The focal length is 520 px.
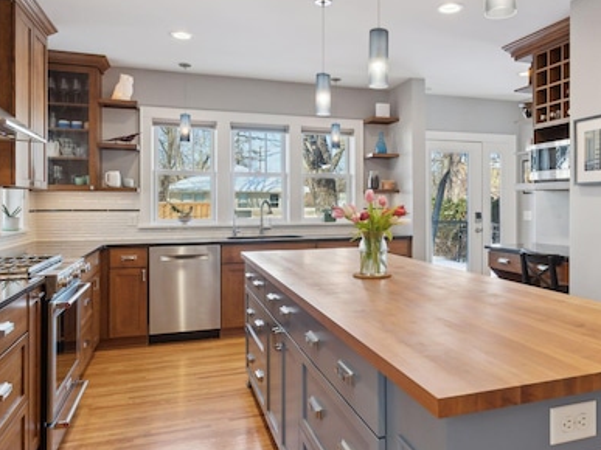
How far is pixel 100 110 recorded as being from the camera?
17.5ft

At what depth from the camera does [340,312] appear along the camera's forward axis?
1.65 m

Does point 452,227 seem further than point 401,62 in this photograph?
Yes

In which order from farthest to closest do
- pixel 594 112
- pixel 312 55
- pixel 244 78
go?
pixel 244 78
pixel 312 55
pixel 594 112

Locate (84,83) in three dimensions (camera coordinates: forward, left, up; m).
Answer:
(5.27, 2.03, 1.36)

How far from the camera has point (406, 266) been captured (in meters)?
2.90

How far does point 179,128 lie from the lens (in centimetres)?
575

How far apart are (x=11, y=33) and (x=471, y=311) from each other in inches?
135

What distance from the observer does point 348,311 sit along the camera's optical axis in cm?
168

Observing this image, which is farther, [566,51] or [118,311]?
[118,311]

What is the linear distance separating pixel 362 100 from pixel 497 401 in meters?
5.47

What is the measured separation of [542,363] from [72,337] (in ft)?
9.12

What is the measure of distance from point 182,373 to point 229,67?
2986 millimetres

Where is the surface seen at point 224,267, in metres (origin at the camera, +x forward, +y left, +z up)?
(5.20, 0.71, -0.41)

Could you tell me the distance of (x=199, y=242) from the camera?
16.8 feet

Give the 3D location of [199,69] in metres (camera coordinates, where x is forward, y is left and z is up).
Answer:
(5.48, 1.01, 1.60)

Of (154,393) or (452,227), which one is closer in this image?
(154,393)

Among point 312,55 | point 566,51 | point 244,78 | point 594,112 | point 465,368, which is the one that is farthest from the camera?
point 244,78

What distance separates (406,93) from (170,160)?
8.78 feet

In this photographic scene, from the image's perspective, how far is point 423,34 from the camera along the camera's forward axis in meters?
4.15

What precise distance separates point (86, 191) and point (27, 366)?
10.3ft

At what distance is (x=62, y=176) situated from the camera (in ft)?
17.6

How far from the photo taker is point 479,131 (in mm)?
6639
